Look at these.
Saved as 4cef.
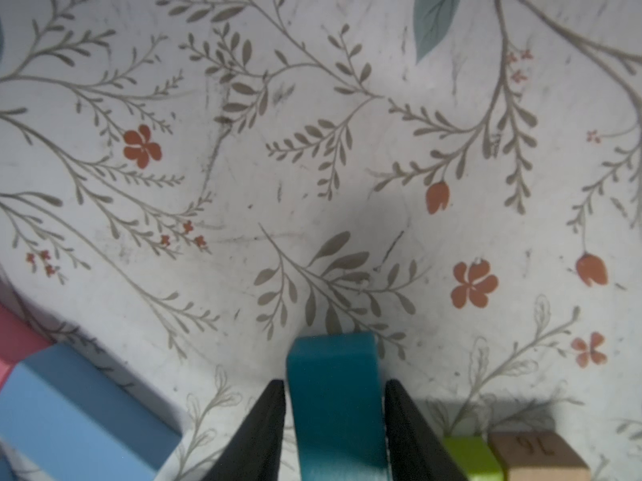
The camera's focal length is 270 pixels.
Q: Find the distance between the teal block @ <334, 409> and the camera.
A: The camera is 8.4 centimetres from the teal block @ <334, 409>.
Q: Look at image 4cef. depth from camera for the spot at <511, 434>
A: 9.4 centimetres from the camera.
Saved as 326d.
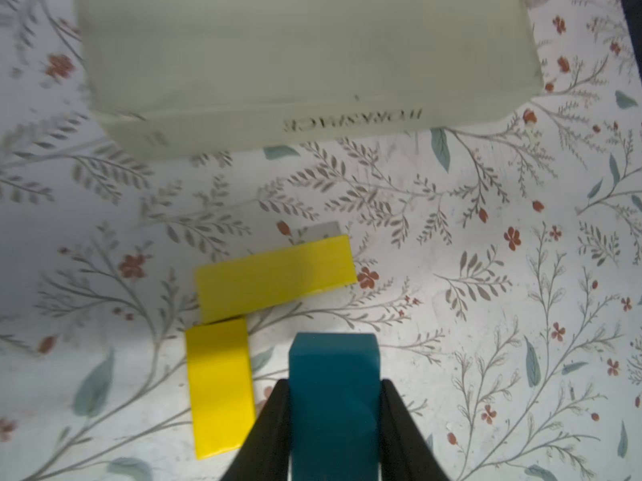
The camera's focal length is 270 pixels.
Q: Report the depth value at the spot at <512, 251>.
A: I'd estimate 20.8 centimetres.
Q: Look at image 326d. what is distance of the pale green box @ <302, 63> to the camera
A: Around 14.5 centimetres.
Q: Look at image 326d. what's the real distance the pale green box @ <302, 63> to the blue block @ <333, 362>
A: Looks like 13.9 centimetres.
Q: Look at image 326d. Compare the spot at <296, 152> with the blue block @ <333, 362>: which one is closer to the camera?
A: The blue block @ <333, 362> is closest.
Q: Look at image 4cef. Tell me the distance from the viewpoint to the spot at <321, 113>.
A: The depth is 9.3 centimetres.
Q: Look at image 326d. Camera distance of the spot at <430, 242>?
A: 19.4 centimetres from the camera.
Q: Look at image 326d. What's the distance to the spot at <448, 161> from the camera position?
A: It's 20.5 centimetres away.
